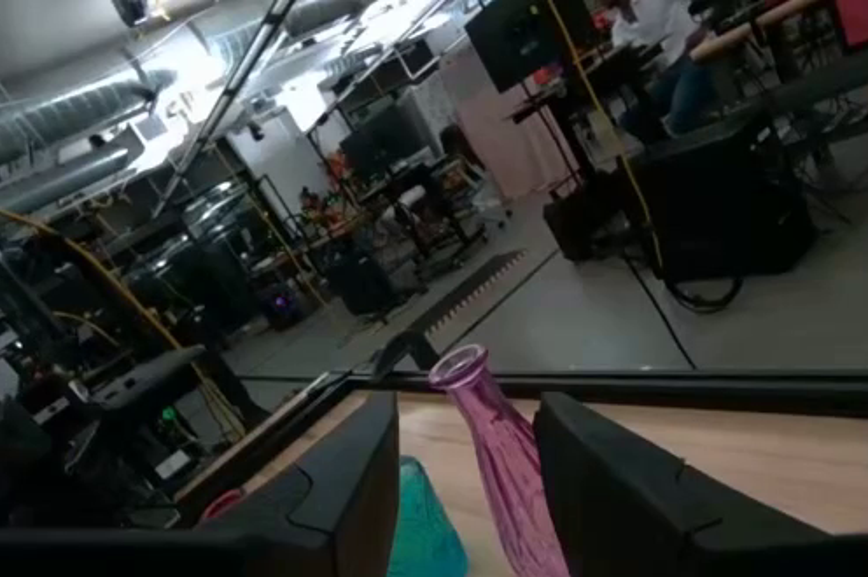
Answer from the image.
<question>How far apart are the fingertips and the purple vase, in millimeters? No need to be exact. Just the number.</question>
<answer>192</answer>
